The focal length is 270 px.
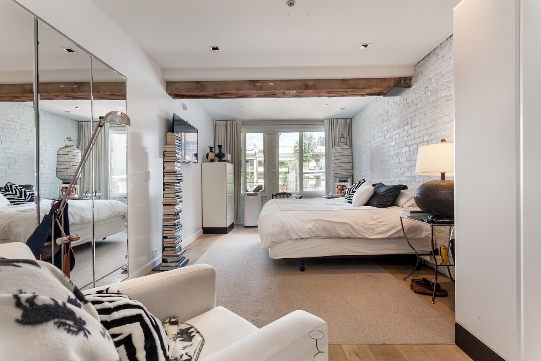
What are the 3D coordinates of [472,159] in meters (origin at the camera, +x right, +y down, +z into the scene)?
(1.14, -0.12, 1.52)

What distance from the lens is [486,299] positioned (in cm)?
144

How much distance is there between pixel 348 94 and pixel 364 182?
1.55 meters

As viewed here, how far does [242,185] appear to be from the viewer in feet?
21.7

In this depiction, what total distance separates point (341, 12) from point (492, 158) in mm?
1755

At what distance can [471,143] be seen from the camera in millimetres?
1527

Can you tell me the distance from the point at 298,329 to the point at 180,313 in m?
0.63

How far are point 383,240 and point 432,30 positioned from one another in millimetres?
2214

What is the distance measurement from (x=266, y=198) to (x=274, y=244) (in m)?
3.58

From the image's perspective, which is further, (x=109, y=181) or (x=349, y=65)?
(x=349, y=65)

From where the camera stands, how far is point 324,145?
657 cm

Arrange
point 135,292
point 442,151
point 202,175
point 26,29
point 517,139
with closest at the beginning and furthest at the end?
point 135,292 → point 517,139 → point 26,29 → point 442,151 → point 202,175

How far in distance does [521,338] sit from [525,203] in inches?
24.7

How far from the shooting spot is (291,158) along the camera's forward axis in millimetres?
6602

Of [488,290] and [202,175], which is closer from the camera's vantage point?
[488,290]

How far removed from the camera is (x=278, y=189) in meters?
6.57

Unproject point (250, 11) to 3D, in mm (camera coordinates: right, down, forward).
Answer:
(-175, -1470, 2342)

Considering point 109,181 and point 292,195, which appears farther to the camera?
point 292,195

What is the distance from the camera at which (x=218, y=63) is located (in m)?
3.40

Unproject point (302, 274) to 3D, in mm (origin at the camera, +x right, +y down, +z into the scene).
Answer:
(349, 1028, 2941)

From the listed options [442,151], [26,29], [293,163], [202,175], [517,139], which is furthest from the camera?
[293,163]

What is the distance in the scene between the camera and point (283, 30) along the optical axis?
264 cm

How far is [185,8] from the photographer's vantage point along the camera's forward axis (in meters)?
2.29
